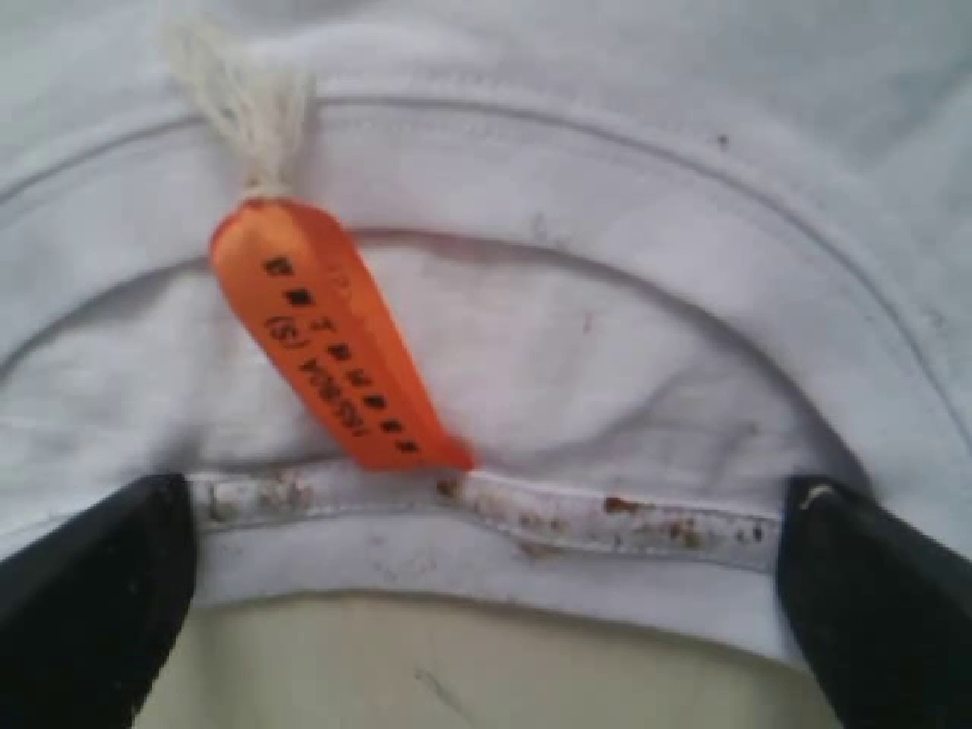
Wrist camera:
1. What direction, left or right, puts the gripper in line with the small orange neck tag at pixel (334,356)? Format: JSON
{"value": "left"}
